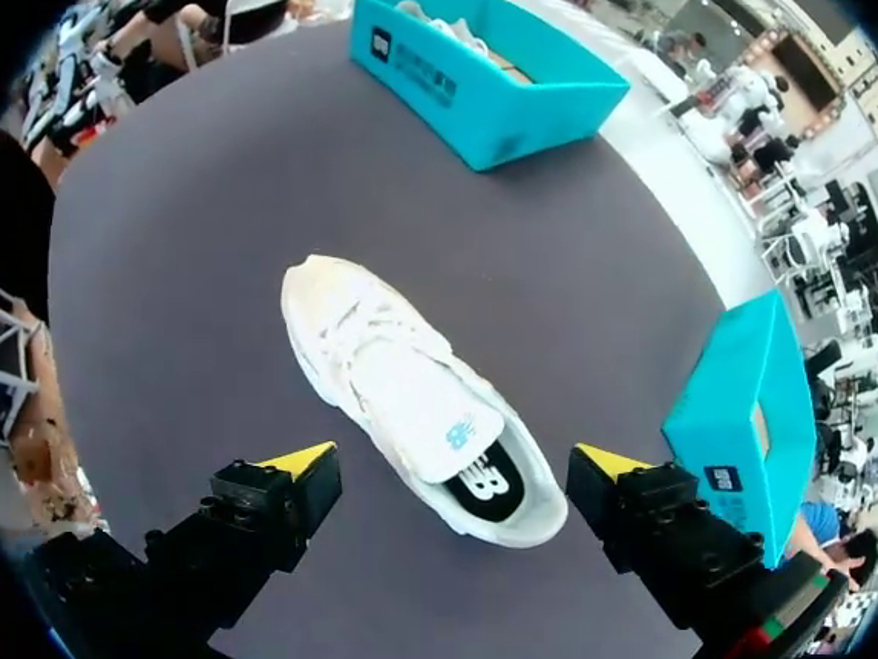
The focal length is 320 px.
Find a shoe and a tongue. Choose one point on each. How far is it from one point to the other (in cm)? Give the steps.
Shoe: at (374, 360), depth ≈ 19.6 cm
Tongue: at (442, 426), depth ≈ 18.5 cm
Gap across the image ≈ 5.7 cm
Depth gap = 19.6 - 18.5 = 1.1 cm
Straight-line distance = sqrt(gap across the image^2 + depth gap^2) = sqrt(5.7^2 + 1.1^2) = 5.8 cm
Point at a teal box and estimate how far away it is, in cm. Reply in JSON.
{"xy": [497, 120], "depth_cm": 29.8}
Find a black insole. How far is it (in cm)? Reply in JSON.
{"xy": [489, 472], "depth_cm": 22.2}
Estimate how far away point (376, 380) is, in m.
0.192
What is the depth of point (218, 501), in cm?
6.0
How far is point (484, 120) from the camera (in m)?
0.308
